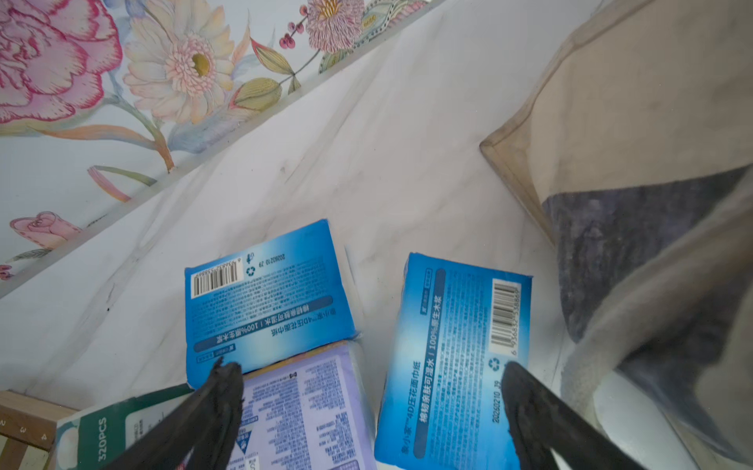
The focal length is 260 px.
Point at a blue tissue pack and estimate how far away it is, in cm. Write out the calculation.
Location: (268, 306)
Opposite edges: (244, 250), (280, 360)
Apparent size = sqrt((280 - 244)**2 + (360 - 250)**2) = 116 px
Real size ~ 8.7 cm
Depth = focal length * real size / apparent size = 260 * 8.7 / 116 = 19.5 cm
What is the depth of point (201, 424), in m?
0.073
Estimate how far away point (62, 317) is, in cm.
30.1
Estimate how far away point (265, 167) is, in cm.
32.8
